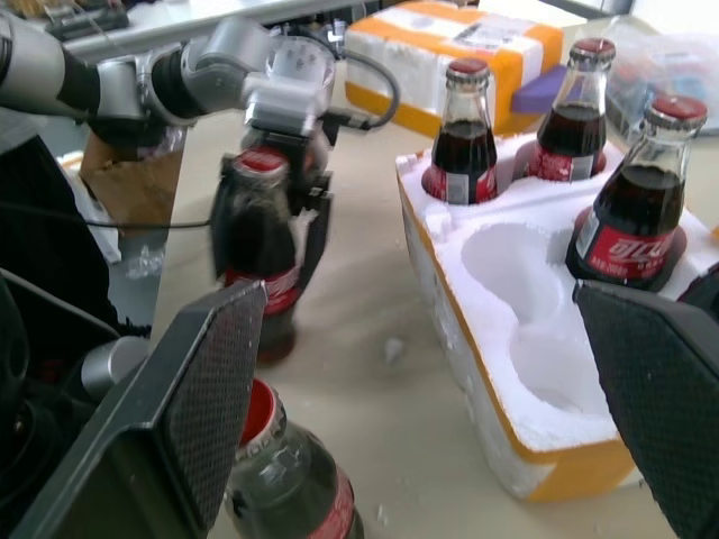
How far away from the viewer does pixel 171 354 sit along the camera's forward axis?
0.065m

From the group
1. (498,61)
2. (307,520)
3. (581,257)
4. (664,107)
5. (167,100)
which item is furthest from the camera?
(498,61)

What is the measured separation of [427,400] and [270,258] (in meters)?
0.151

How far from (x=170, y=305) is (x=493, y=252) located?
0.289 metres

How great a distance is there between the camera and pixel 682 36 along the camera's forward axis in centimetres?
57.0

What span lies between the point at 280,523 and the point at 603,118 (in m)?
0.316

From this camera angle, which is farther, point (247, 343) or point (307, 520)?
point (307, 520)

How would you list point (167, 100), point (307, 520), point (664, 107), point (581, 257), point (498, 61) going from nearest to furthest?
point (307, 520), point (664, 107), point (581, 257), point (167, 100), point (498, 61)

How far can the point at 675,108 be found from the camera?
8.64 inches

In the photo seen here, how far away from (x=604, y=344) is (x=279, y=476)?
0.389ft

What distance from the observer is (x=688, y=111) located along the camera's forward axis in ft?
0.710

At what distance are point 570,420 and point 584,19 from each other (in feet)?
3.713

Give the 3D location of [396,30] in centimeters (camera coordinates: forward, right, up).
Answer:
(56.6, 5.0, 30.4)

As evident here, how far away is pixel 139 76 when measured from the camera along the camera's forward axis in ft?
1.294

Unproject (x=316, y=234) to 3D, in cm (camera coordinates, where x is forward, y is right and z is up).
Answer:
(31.6, -2.9, 2.4)

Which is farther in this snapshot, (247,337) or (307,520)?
(307,520)

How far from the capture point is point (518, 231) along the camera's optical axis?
29.8 cm

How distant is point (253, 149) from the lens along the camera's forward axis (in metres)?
0.273

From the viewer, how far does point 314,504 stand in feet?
0.571

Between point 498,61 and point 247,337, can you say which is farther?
point 498,61

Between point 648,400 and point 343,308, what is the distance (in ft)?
1.030

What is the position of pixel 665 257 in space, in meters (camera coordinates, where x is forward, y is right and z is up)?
(0.263, 0.184, 0.006)

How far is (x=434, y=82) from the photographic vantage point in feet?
1.698
